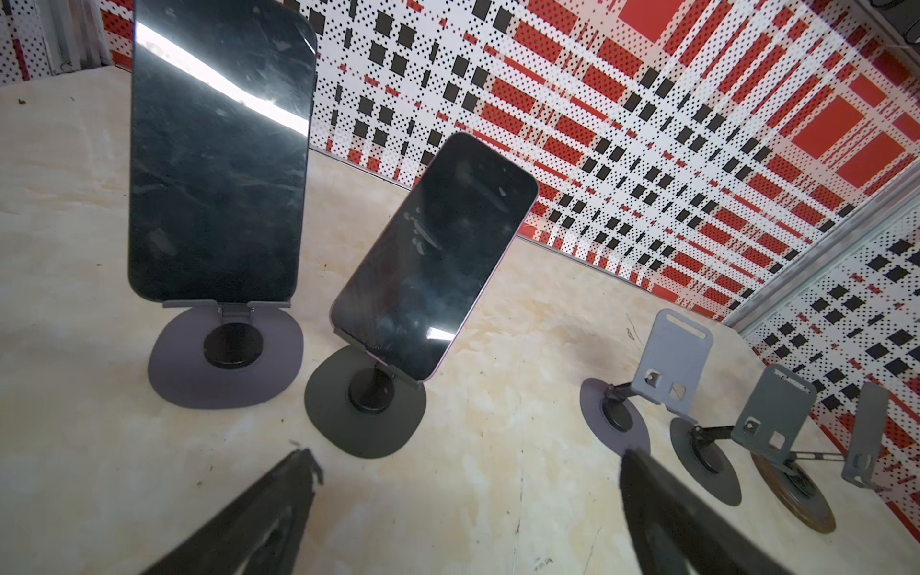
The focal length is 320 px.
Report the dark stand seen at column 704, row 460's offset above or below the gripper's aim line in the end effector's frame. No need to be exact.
down by 22 centimeters
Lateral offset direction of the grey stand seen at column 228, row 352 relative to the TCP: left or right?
left
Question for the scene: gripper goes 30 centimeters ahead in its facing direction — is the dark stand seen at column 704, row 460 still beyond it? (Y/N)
N
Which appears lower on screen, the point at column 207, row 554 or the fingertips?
the point at column 207, row 554
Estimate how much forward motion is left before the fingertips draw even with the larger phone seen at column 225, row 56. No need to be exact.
12 centimeters
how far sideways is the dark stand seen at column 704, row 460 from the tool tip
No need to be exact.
right by 25 centimeters
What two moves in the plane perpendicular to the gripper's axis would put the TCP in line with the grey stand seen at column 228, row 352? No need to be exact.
left by 15 centimeters, down by 4 centimeters
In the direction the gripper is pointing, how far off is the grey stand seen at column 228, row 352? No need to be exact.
11 centimeters
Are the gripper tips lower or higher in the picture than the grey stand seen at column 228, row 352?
lower
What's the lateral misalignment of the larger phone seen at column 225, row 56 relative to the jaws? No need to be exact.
left by 11 centimeters
